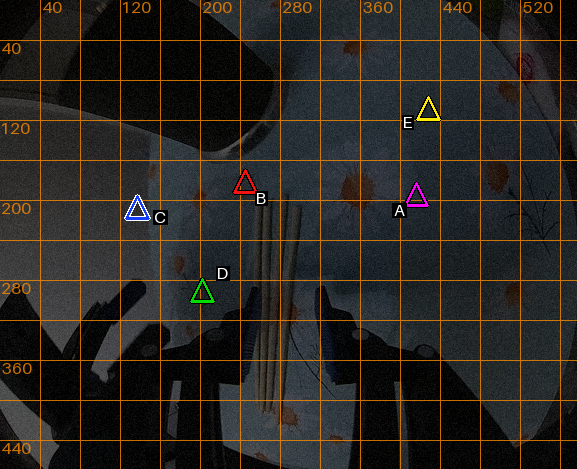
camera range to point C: 118.9 cm
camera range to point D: 20.3 cm
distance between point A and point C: 150.7 cm
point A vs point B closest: point A
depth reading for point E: 10.8 cm
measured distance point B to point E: 15.4 cm
